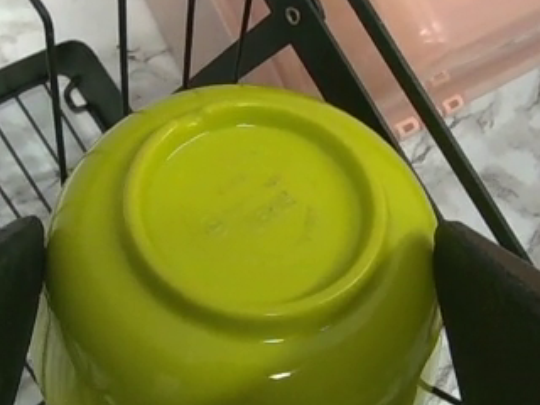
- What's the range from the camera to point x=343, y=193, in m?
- 0.145 meters
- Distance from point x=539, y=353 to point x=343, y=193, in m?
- 0.060 meters
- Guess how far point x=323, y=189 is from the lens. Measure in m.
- 0.146 meters
